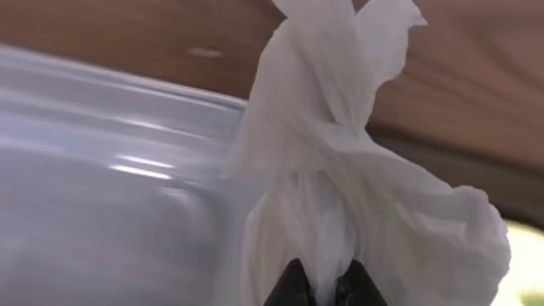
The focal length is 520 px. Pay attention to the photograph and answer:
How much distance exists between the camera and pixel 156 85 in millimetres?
271

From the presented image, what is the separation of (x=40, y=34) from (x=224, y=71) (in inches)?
3.69

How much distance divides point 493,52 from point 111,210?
0.784 ft

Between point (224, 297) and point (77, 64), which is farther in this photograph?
point (77, 64)

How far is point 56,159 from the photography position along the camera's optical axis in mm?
254

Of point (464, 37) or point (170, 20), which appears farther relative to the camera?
point (464, 37)

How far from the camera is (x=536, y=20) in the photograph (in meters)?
0.324

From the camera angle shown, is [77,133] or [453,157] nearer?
[77,133]

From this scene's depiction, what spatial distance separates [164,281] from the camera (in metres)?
0.246

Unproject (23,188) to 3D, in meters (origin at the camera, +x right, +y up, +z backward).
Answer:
(-0.112, -0.015, -0.248)

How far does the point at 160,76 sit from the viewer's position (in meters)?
0.273

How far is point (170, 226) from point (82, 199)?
0.042 meters

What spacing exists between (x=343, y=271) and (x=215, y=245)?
17.6 cm

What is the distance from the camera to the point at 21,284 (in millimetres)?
238

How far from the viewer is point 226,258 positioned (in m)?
0.252

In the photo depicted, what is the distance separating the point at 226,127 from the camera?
0.890ft

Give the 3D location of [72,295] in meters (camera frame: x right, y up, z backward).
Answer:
(-0.085, -0.061, -0.239)
